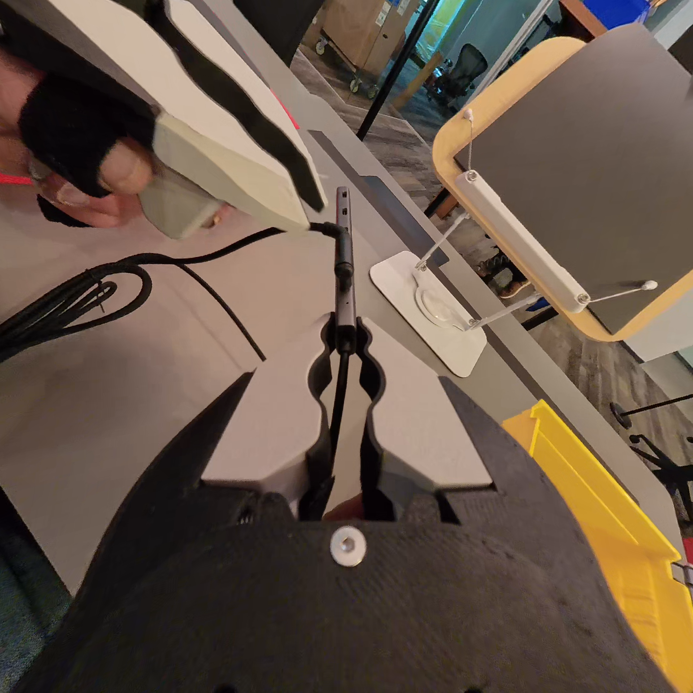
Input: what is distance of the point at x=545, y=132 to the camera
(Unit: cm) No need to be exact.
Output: ~35 cm
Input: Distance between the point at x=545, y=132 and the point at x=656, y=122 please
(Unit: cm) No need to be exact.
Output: ~14 cm
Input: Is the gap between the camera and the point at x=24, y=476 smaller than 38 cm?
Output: yes
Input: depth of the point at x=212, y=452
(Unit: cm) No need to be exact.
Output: ~7 cm
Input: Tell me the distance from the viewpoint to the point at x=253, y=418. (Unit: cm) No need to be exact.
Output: ~8 cm
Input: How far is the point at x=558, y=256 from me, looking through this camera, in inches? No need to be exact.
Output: ~13 in
